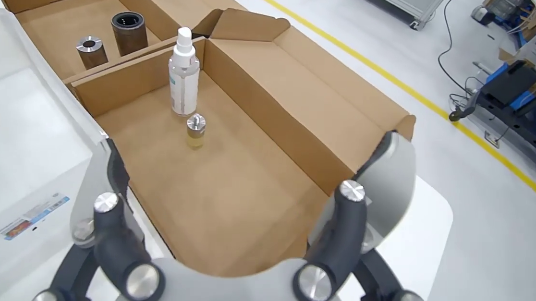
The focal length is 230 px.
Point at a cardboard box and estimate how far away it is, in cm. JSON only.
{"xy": [293, 121], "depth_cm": 32.7}
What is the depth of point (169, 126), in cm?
35.5
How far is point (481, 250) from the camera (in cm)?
102.8
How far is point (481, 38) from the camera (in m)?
2.695
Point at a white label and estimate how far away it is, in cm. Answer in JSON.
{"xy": [184, 89], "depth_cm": 32.2}
